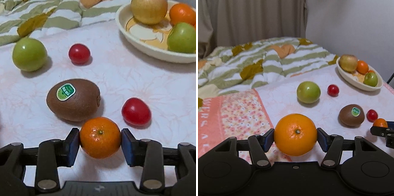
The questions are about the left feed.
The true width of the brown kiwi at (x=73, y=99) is 2.5 in.
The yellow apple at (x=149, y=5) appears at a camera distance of 11.3 in.
